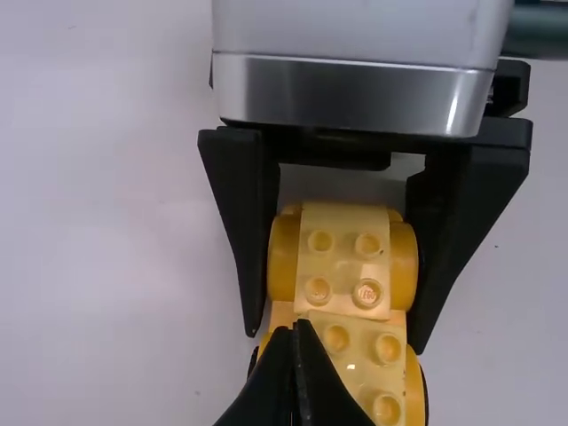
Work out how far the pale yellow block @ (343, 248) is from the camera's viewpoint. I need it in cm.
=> 12.0 cm
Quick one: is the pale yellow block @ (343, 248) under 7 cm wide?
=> yep
